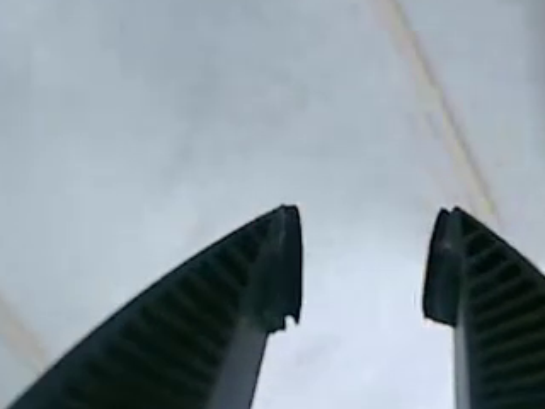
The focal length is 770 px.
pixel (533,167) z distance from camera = 278 mm
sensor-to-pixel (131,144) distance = 263 mm
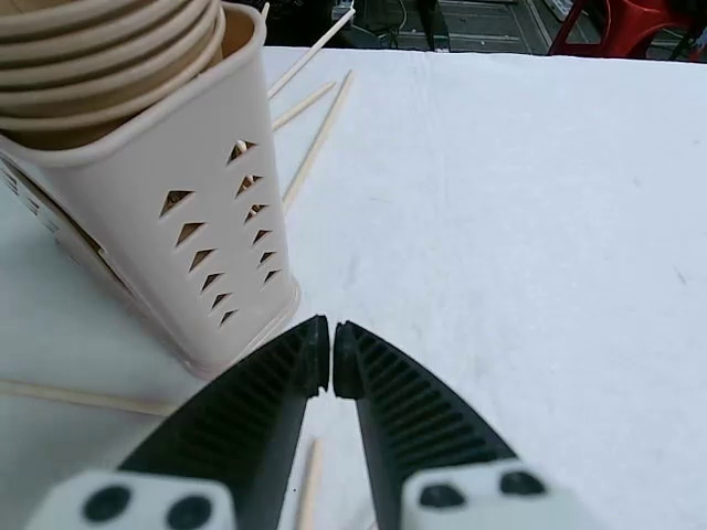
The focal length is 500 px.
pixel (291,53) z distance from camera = 423 mm
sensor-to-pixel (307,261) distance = 294 mm
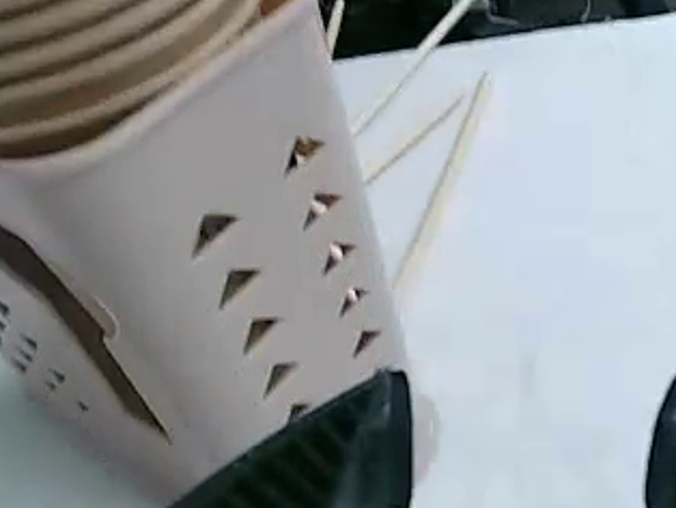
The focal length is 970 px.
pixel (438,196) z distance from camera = 398 mm
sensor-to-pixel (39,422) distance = 360 mm
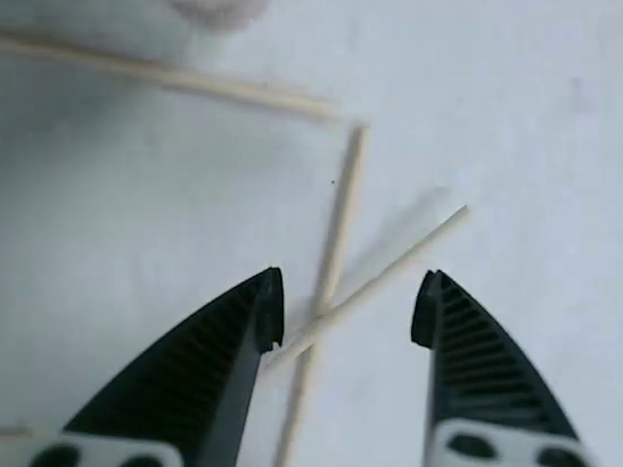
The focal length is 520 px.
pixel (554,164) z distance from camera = 180 mm
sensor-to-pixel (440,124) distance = 177 mm
